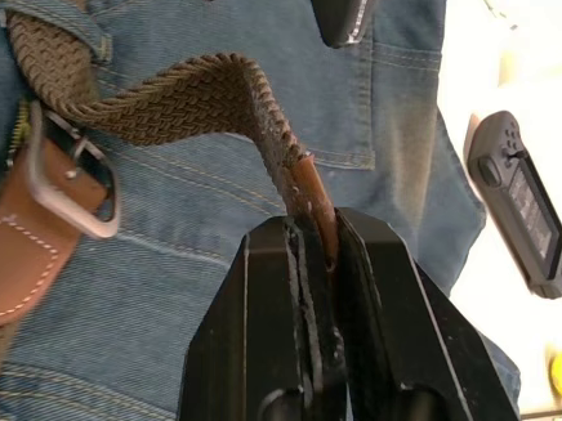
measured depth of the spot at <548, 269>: 544 mm
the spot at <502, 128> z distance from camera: 505 mm
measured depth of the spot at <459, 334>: 64 mm
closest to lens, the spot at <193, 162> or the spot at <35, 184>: The spot at <35, 184>
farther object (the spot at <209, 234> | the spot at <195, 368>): The spot at <209, 234>
